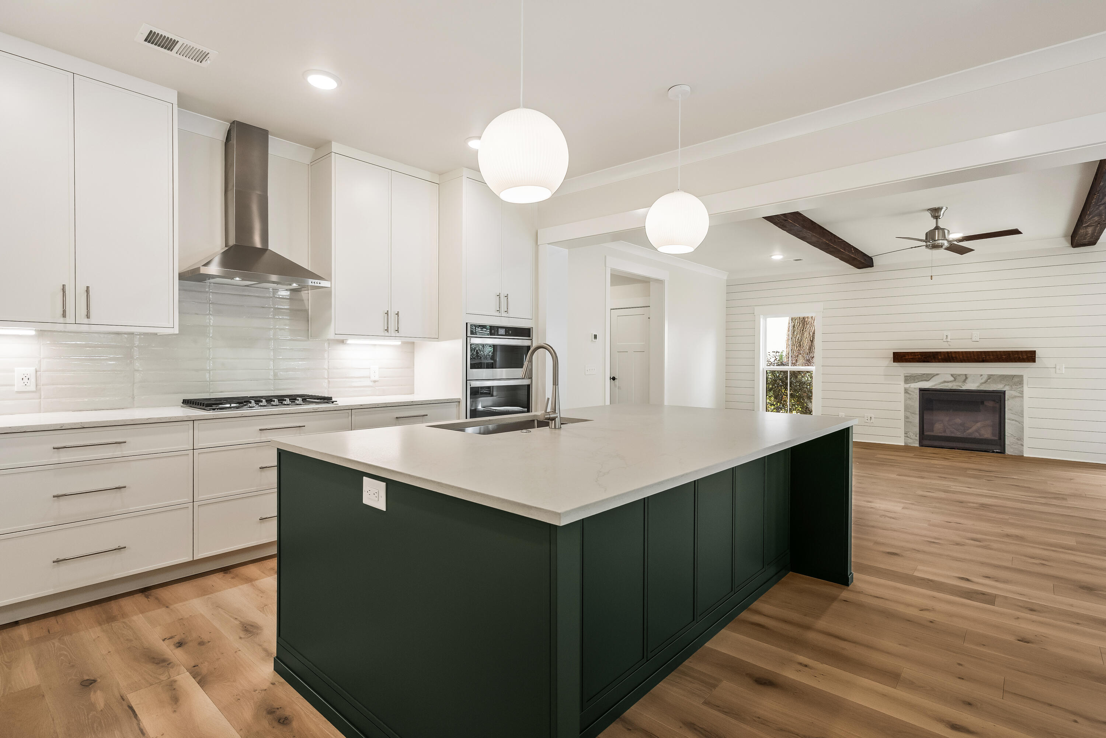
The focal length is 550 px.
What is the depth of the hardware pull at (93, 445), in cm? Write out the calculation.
Edge pixels: (51, 448), (126, 441)
Actual size ~ 36.1 cm
Size in pixels = sqrt((126 - 51)**2 + (448 - 441)**2) = 75 px
Depth = focal length * actual size / size in pixels = 550 * 36.1 / 75 = 264.7 cm
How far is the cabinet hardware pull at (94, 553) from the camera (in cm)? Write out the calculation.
Edge pixels: (52, 561), (126, 546)
Actual size ~ 36.4 cm
Size in pixels = sqrt((126 - 52)**2 + (561 - 546)**2) = 76 px
Depth = focal length * actual size / size in pixels = 550 * 36.4 / 76 = 263.4 cm
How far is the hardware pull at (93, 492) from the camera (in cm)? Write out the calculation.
Edge pixels: (52, 497), (126, 486)
Actual size ~ 35.9 cm
Size in pixels = sqrt((126 - 52)**2 + (497 - 486)**2) = 75 px
Depth = focal length * actual size / size in pixels = 550 * 35.9 / 75 = 263.3 cm
